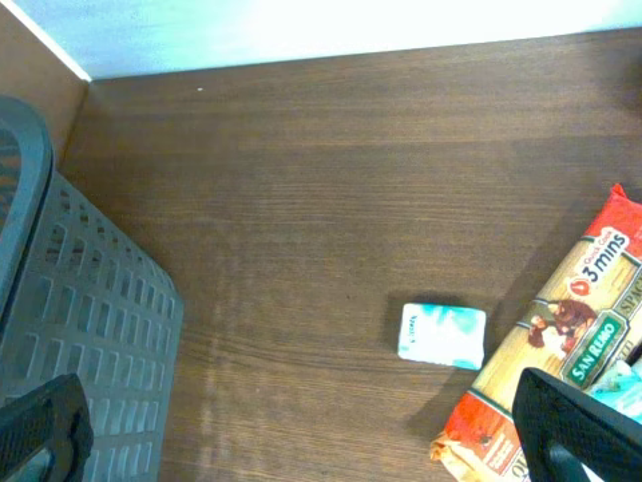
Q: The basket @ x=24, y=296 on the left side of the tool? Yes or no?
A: yes
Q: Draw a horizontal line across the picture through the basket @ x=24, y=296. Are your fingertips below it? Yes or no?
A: yes
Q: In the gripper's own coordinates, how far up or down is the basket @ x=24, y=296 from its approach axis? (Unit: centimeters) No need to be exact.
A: down 6 centimeters
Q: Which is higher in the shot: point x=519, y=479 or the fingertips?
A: the fingertips
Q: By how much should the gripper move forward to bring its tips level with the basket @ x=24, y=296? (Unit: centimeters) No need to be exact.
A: about 13 centimeters
